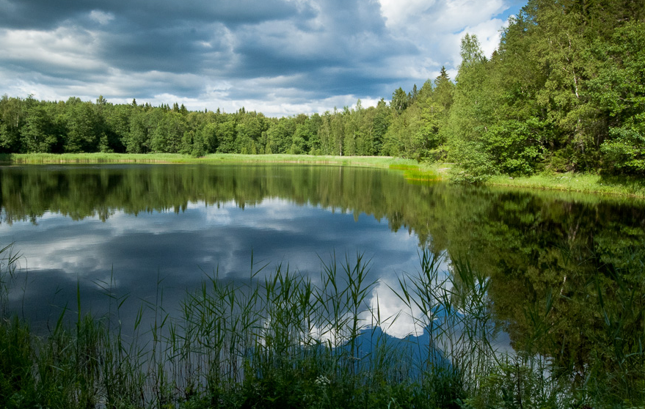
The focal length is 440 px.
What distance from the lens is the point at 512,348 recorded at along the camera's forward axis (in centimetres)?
795

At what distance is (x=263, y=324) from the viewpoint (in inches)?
314

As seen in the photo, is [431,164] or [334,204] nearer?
[334,204]

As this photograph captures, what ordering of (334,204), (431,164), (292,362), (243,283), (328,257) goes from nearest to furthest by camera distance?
(292,362) < (243,283) < (328,257) < (334,204) < (431,164)

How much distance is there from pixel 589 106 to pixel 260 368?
3076 centimetres

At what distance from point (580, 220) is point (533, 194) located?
10972 millimetres

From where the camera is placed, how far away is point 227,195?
29461 mm

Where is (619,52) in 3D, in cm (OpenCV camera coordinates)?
(1783, -943, 2954)

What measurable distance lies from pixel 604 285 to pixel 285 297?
7951mm

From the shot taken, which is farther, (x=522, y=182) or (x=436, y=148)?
(x=436, y=148)

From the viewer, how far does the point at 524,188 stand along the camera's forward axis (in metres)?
35.1

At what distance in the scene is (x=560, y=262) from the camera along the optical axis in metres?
13.5

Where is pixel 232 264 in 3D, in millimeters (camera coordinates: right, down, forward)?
(-2662, 1707, 12420)

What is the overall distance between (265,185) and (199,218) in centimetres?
1770

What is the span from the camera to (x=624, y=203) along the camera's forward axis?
1006 inches

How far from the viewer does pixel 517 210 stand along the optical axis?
2354 centimetres

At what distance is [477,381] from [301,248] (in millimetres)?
9308

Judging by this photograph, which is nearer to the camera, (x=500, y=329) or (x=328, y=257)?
(x=500, y=329)

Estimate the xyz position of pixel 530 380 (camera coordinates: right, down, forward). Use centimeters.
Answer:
(216, 187, 520)

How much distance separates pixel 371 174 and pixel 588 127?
2479 centimetres

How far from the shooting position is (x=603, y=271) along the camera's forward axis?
41.1ft

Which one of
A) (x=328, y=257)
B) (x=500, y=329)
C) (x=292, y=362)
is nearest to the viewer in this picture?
(x=292, y=362)

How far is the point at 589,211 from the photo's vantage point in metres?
22.8
